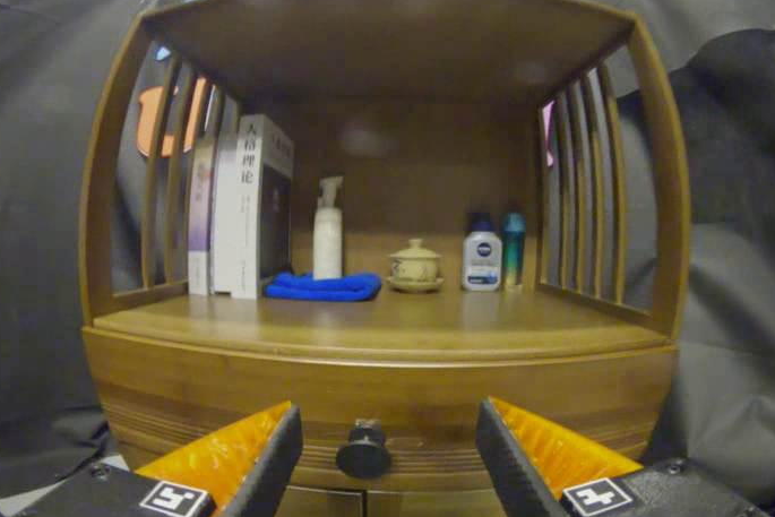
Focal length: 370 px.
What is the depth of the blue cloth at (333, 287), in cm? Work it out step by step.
Actual span ≈ 14.4 cm
Edge pixels: (266, 287), (379, 287)
Span in the image = 379 - 266 = 113 px
Distance from the camera = focal length × actual span / span in the image = 370 × 14.4 / 113 = 47.2 cm
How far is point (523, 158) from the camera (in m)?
0.577
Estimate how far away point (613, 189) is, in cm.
33.8
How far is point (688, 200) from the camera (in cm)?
22.3
